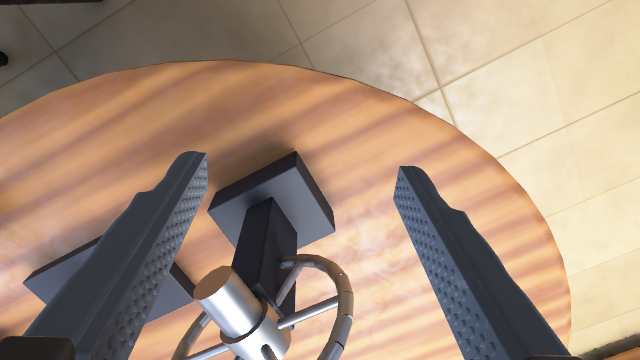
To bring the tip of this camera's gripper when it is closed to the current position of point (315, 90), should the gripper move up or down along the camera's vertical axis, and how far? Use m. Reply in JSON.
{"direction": "up", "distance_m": 0.103}

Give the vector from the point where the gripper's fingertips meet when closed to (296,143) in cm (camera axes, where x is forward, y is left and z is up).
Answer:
(31.2, 2.2, 4.4)

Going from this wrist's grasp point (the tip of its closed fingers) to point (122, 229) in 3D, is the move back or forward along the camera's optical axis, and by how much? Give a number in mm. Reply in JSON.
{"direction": "back", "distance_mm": 62}

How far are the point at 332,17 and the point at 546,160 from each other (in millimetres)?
870

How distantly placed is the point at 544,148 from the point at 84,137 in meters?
1.346

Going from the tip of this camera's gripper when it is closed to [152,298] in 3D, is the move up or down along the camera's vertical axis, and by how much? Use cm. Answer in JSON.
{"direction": "down", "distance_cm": 3.3}

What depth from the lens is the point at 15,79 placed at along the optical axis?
116.1cm

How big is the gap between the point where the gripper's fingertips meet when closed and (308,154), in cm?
32.0

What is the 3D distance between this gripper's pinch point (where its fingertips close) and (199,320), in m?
0.251

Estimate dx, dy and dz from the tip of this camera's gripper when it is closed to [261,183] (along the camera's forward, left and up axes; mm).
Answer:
(273, 59, -5)

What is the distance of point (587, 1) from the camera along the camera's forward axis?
112.4 centimetres

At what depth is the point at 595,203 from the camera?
141.6 centimetres

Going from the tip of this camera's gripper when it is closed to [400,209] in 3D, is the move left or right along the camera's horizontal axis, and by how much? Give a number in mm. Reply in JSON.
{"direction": "right", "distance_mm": 40}

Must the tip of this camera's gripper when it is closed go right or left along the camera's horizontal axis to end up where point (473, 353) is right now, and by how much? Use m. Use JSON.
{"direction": "right", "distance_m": 0.044}

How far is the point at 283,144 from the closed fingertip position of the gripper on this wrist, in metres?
0.317

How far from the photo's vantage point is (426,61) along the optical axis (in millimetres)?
1180

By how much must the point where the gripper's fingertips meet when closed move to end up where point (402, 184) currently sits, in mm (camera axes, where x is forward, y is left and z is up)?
(-7, -41, -3)

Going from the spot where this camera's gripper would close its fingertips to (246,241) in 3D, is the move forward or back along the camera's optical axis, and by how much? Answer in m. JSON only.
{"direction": "forward", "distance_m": 0.216}

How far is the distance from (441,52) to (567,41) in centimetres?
38.0

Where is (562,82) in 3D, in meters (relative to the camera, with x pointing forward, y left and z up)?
(1.222, -0.762, 0.306)
